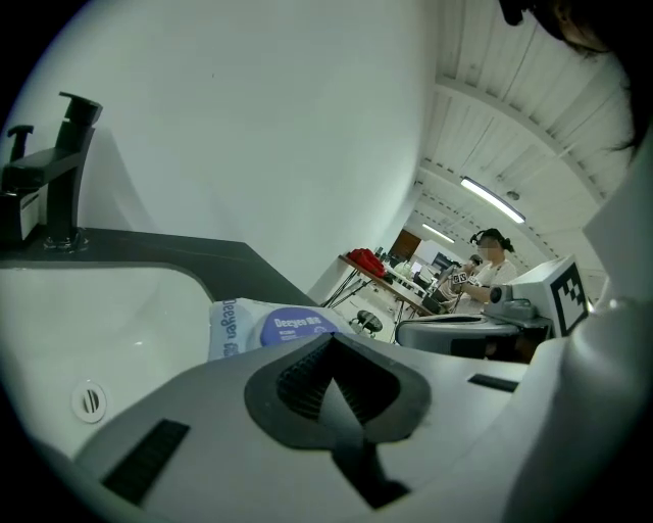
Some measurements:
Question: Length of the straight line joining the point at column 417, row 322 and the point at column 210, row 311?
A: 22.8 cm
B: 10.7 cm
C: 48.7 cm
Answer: A

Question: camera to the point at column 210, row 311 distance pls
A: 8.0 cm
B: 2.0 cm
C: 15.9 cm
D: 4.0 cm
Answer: C

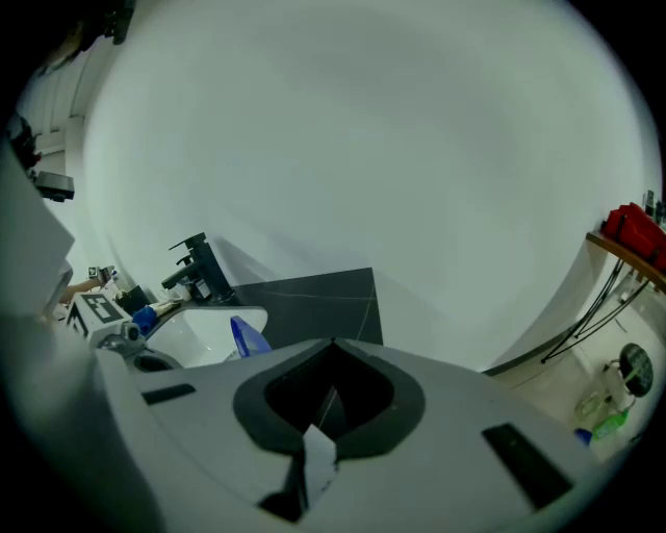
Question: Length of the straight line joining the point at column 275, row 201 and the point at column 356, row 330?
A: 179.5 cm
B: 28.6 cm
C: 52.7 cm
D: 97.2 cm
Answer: B

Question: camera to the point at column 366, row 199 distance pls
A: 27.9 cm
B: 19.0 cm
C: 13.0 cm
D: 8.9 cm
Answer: A

